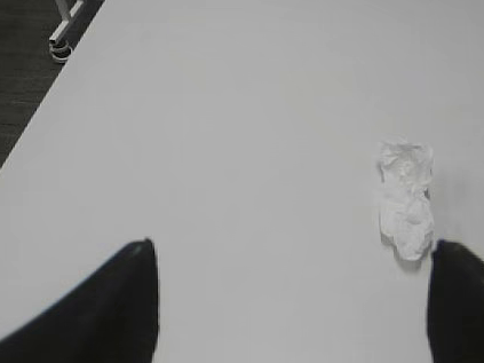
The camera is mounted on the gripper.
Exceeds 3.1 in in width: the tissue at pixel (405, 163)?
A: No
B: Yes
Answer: A
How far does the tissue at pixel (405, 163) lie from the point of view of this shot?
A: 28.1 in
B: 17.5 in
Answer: B
